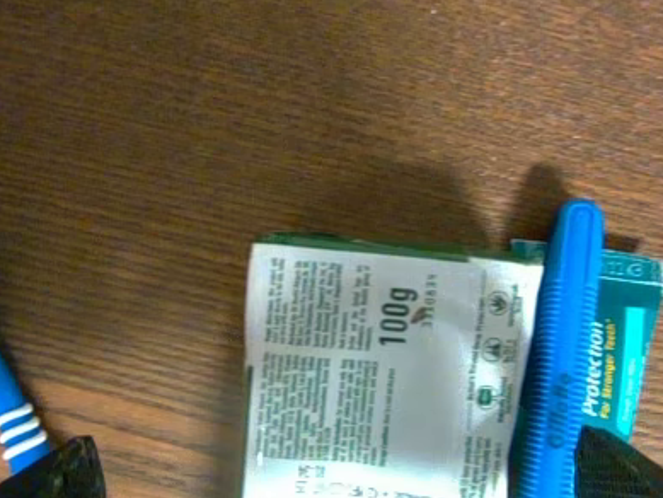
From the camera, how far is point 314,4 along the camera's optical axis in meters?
0.13

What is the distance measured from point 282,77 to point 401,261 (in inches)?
2.17

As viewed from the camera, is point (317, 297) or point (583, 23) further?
point (583, 23)

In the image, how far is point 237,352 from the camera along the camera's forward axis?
0.13 meters

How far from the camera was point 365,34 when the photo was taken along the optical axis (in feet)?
0.43

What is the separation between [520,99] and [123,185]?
9.6cm

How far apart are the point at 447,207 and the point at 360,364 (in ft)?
0.16

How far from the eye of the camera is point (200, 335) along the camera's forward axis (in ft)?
0.42

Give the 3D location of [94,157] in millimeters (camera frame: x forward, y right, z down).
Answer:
(126, -55, -21)

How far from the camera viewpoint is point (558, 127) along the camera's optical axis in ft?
0.44

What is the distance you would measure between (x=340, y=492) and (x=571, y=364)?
0.05 m

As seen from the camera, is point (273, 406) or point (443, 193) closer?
point (273, 406)

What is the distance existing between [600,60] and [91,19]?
121 mm

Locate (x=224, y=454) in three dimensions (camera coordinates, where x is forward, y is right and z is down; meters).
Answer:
(0.129, -0.025, 0.049)

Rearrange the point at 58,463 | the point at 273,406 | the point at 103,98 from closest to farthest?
the point at 58,463 → the point at 273,406 → the point at 103,98

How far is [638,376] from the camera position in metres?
0.12

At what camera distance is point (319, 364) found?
0.333 ft

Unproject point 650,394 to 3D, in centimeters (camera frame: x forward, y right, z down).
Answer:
(13.6, 7.8, 3.6)

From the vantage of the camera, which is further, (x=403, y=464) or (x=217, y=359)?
(x=217, y=359)

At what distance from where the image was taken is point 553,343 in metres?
0.11

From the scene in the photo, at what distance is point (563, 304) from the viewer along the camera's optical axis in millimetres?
117

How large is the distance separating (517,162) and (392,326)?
5.8 cm

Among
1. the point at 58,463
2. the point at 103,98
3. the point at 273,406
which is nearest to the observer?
the point at 58,463
